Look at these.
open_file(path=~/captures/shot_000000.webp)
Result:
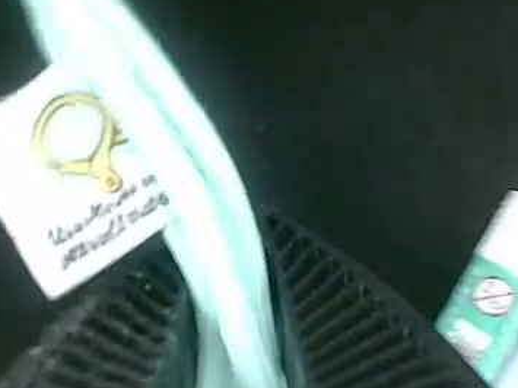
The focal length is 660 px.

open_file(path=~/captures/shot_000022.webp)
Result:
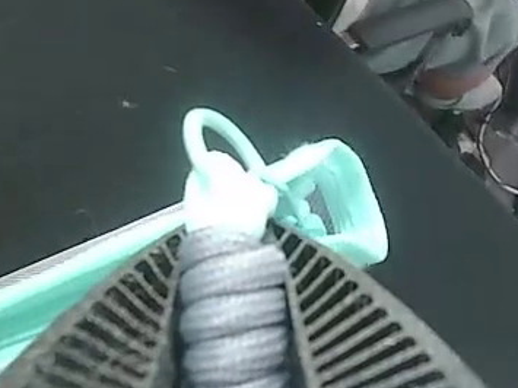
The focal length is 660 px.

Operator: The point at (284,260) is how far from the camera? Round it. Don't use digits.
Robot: eleven centimetres
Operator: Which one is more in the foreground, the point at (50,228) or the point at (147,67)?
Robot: the point at (50,228)
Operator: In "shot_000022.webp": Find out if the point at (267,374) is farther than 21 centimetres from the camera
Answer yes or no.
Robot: no
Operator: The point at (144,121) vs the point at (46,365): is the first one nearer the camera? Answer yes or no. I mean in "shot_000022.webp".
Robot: no
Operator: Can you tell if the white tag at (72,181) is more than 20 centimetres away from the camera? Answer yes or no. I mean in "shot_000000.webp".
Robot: no
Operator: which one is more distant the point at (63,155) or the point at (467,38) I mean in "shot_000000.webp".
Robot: the point at (467,38)
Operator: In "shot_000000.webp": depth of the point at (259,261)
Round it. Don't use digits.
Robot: twelve centimetres
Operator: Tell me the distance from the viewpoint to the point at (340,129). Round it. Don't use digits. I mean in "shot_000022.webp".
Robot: forty-four centimetres
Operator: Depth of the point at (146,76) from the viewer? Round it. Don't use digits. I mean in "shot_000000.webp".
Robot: eleven centimetres
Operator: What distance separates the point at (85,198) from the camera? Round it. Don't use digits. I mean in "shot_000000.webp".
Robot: eleven centimetres
